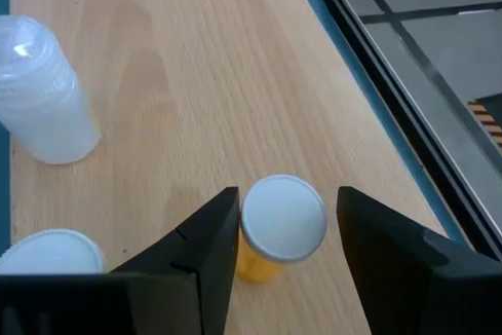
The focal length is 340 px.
1. Width of the white cap seen at x=283, y=220 greater than 1 centimeter?
Yes.
